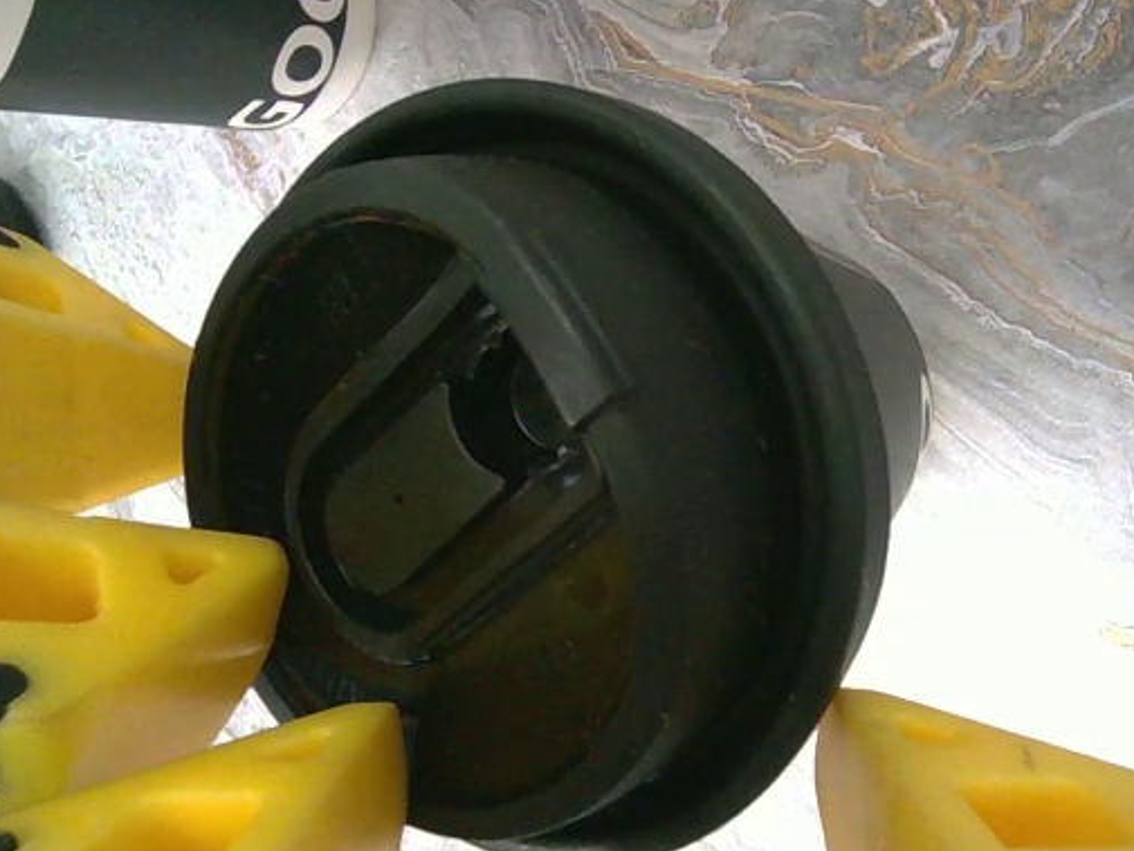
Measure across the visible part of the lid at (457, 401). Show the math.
True size ≈ 7.9 cm
Opposite edges: (249, 237), (830, 696)
Size in the image = sqrt((830 - 249)^2 + (696 - 237)^2) = 740 px
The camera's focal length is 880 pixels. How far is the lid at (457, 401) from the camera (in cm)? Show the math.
Depth = focal length * true size / size in the image = 880 * 7.9 / 740 = 9.4 cm
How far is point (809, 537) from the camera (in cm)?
8.6
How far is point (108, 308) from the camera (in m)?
0.122
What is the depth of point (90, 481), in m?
0.124
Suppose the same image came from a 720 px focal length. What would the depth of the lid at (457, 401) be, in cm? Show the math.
Depth = focal length * true size / size in the image = 720 * 7.9 / 740 = 7.7 cm
